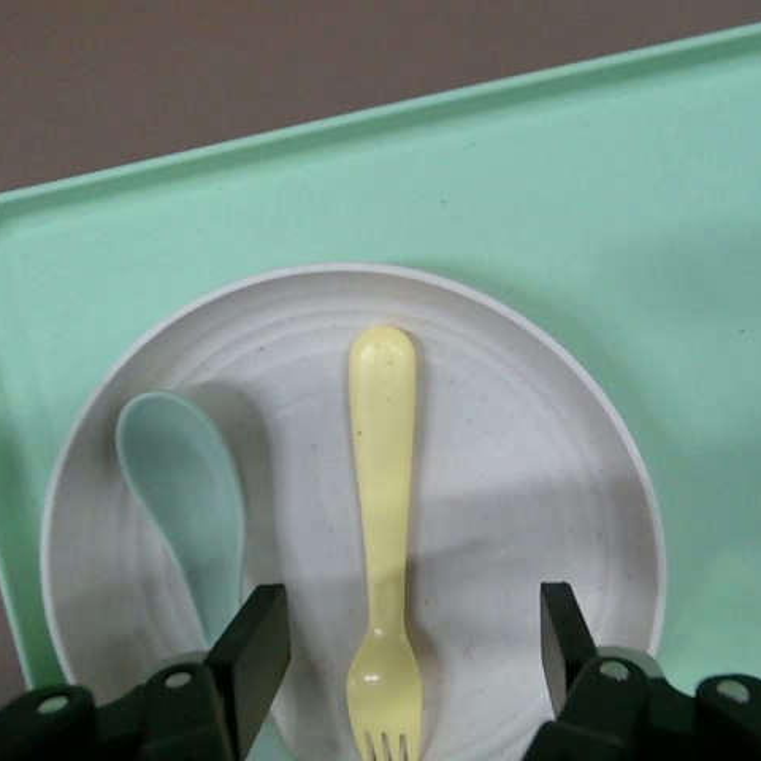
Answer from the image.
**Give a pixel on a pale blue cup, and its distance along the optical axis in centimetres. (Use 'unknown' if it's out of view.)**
unknown

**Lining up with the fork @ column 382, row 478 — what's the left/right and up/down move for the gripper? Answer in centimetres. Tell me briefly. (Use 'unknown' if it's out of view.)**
Move 1.2 cm left and 2.4 cm up.

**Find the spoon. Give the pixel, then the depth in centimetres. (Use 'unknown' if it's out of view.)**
column 183, row 478, 19.9 cm

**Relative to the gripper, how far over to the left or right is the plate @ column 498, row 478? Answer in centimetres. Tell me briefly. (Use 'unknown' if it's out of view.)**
Around 2.6 cm right.

